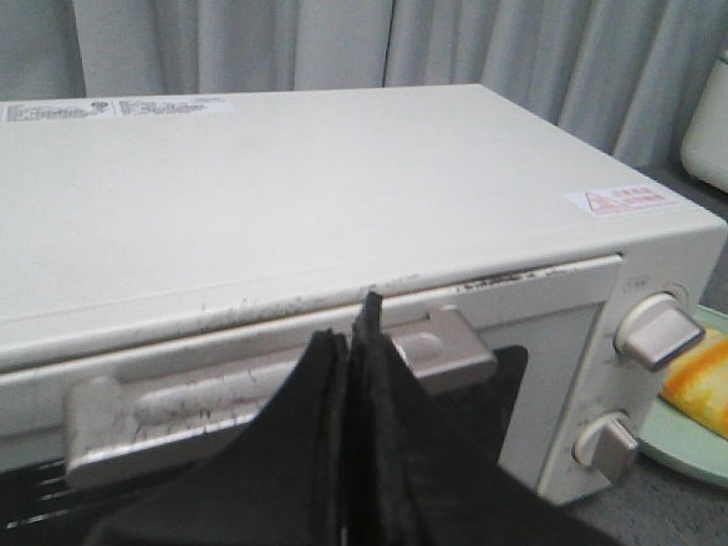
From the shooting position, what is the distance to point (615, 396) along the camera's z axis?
0.319 meters

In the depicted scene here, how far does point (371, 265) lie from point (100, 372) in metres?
0.095

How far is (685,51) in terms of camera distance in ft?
2.490

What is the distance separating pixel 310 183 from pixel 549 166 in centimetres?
13.0

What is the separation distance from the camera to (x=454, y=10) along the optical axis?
1.957 ft

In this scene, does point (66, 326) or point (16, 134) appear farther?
point (16, 134)

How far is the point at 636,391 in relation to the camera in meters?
0.327

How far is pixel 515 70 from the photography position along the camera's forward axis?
0.677 m

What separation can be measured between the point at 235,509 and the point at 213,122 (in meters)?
0.294

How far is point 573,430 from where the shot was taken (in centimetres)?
32.0

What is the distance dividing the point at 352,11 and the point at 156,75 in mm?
186

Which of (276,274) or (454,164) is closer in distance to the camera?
(276,274)

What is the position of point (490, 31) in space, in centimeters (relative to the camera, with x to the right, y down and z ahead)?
(13.4, -25.4, 63.4)

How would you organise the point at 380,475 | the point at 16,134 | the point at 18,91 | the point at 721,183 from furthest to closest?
the point at 721,183
the point at 18,91
the point at 16,134
the point at 380,475

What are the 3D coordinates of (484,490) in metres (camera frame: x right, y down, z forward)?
(0.013, 0.024, 0.070)

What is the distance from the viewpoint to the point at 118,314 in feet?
0.608

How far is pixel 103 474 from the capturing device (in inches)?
6.56

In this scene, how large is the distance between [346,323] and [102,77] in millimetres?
389

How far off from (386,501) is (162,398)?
0.417 ft

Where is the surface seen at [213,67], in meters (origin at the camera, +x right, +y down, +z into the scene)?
(-0.130, -0.178, 0.520)

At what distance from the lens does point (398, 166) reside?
0.301 m

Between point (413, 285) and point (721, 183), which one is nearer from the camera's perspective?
point (413, 285)

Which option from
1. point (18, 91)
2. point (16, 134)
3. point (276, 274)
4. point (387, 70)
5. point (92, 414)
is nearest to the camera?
point (92, 414)
